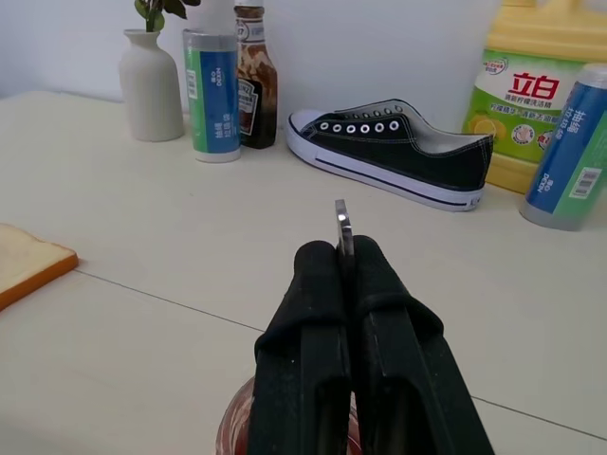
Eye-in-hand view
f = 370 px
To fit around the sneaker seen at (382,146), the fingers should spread 101 millimetres.
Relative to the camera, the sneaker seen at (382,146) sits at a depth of 431 millimetres.
